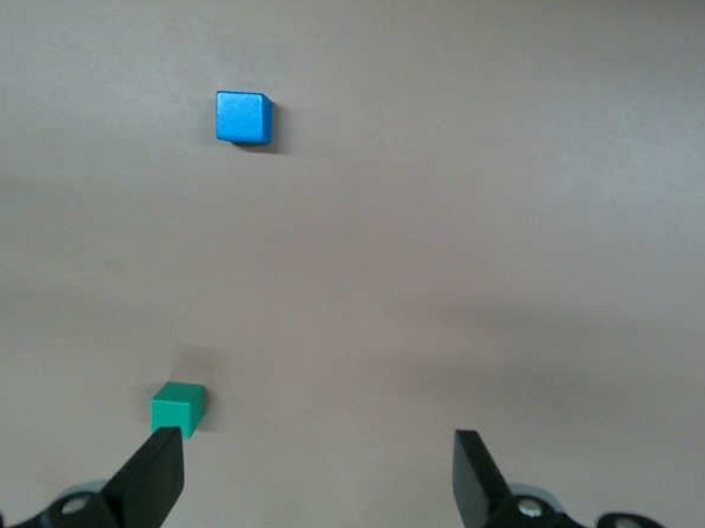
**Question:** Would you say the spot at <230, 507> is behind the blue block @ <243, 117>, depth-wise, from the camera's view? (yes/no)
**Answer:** Yes

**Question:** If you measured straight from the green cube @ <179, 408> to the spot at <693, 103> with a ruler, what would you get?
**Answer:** About 0.696 m apart.

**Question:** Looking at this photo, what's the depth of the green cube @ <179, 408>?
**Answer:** The depth is 0.552 m.

